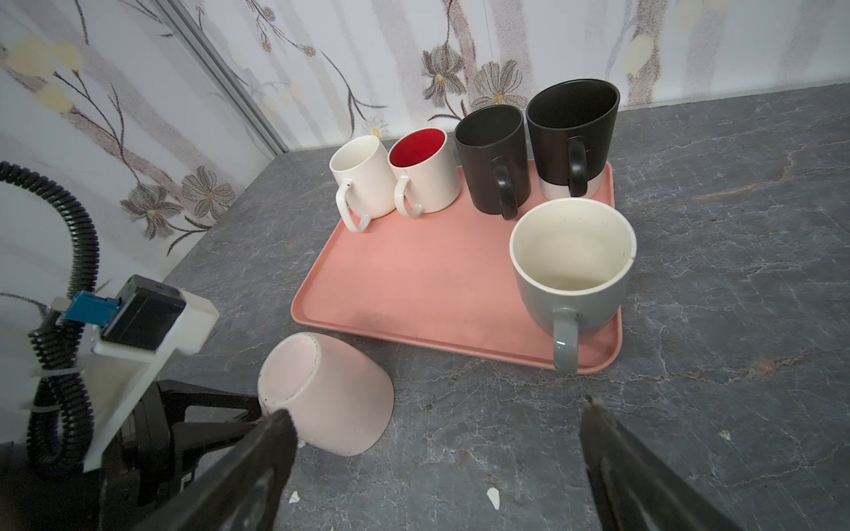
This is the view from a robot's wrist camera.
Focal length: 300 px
Where does the handle @ 346,185 sit laterally compared with the fingertips, in inches? A rough figure will do. Don't use digits.
Five inches left.
Tell me which way, left or right, the TCP should go for the mug @ 573,244.
Right.
Which direction and how far sideways to align the fingertips with the tray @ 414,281, in inches? A rough figure will do. Don't use digits.
One inch left.
Is the gripper going to be short of the tray even after moving 20 inches in the direction it points? (yes/no)
No.
What is the depth gap between the gripper fingertips and the handle @ 346,185, along the approach direction only, in inches? A rough figure will do. Don't use digits.
Fourteen inches.
How deep is the mug @ 573,244 relative to the fingertips, in the gripper's pointing direction, in inches? A rough figure will do. Don't use digits.
Six inches.
